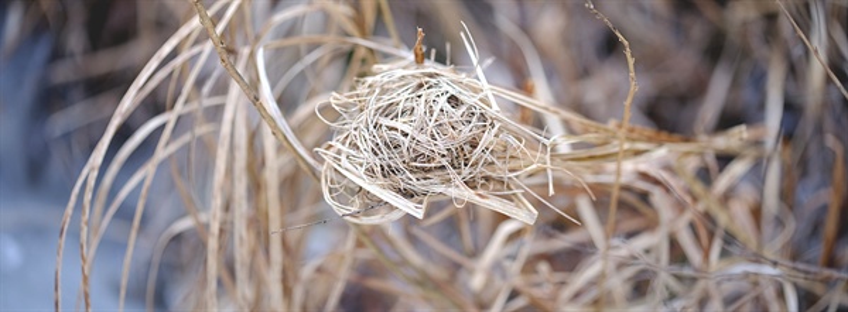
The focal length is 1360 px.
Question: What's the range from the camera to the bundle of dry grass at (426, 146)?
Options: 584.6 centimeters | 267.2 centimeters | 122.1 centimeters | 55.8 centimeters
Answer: 55.8 centimeters

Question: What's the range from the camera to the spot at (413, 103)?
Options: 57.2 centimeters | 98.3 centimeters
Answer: 57.2 centimeters

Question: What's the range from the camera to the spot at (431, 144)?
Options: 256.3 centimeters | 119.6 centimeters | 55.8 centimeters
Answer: 55.8 centimeters

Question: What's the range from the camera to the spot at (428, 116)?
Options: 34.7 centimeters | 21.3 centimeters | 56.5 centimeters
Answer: 56.5 centimeters

